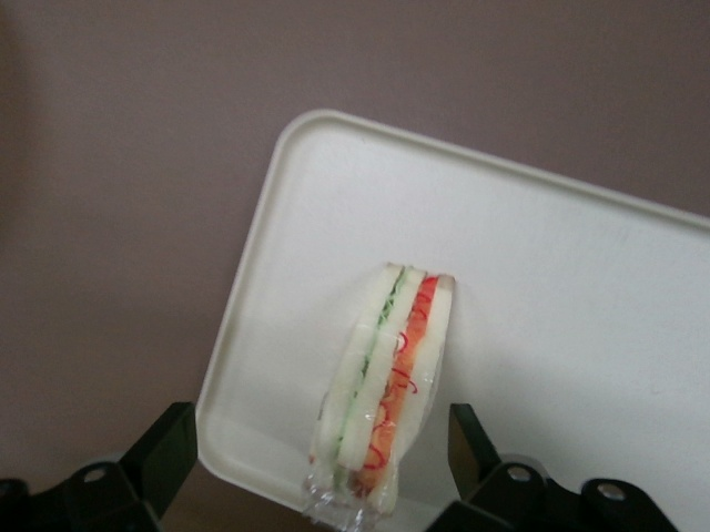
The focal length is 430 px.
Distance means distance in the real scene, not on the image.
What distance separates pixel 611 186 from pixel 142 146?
1.069 ft

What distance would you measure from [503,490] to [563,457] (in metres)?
0.21

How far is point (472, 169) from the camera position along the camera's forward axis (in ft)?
0.92

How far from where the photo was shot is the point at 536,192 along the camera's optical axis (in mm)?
274

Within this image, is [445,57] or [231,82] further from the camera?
[231,82]

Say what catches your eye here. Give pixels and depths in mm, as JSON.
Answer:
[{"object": "tray", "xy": [554, 278], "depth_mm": 273}]

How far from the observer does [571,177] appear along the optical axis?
0.27 m

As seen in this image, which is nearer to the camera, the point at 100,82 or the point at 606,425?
the point at 606,425

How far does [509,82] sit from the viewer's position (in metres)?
0.28

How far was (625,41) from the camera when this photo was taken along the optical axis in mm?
266

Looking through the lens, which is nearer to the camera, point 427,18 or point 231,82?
point 427,18

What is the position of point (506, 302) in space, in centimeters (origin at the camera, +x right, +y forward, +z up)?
(9.6, 27.8, -2.0)

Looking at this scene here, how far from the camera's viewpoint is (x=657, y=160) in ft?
0.87

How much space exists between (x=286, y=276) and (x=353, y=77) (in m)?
0.14

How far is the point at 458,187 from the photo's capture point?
0.922 feet

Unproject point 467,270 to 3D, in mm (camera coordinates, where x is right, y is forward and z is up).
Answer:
(72, 281, 0)

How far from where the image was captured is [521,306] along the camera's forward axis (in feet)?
0.91

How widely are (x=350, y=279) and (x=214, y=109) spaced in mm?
158
